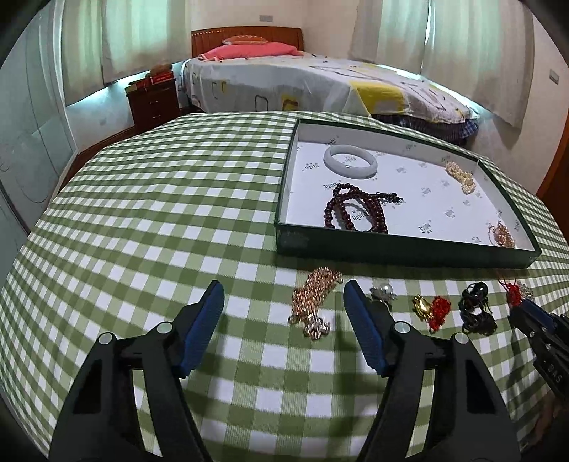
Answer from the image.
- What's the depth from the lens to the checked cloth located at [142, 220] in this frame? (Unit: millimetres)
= 190
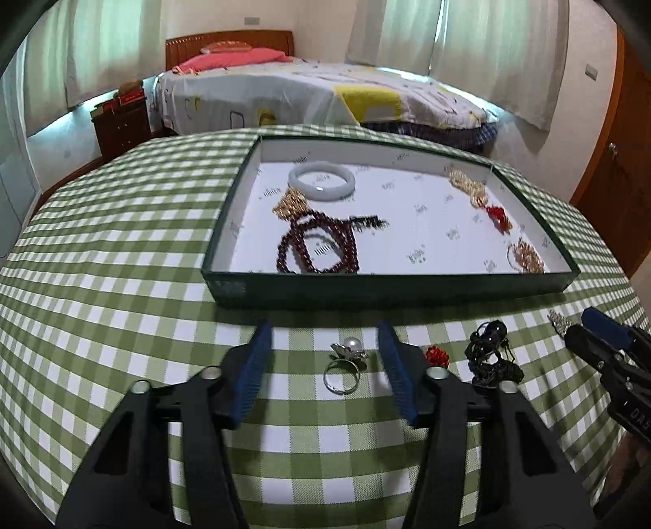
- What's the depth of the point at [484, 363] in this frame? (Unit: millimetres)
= 126
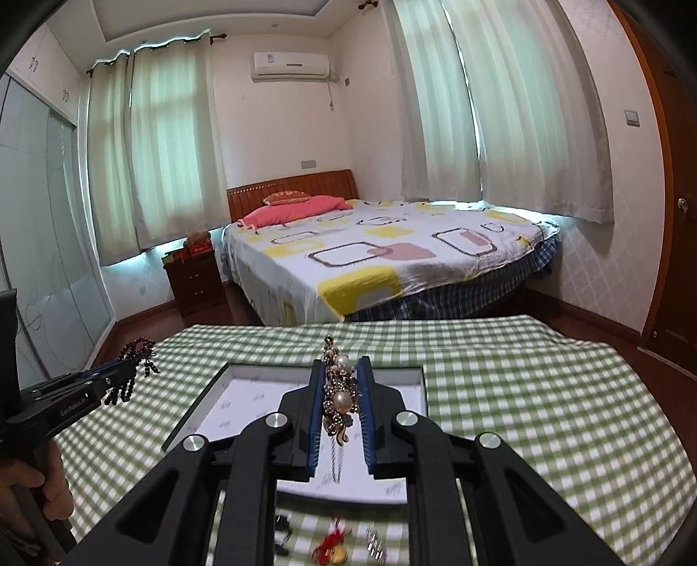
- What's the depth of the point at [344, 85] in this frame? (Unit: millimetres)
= 2468
